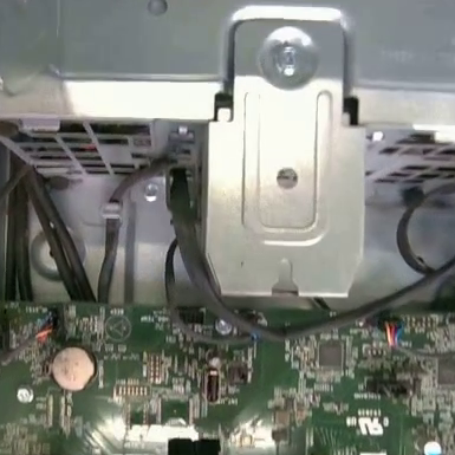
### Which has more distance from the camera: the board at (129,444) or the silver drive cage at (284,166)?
The board, it's more distant.

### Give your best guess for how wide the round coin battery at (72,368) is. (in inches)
0.8 inches or so.

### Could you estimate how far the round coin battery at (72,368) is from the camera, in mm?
Maybe 218 millimeters.

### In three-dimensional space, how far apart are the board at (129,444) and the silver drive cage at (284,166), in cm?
Around 15.0 centimeters, point to point.

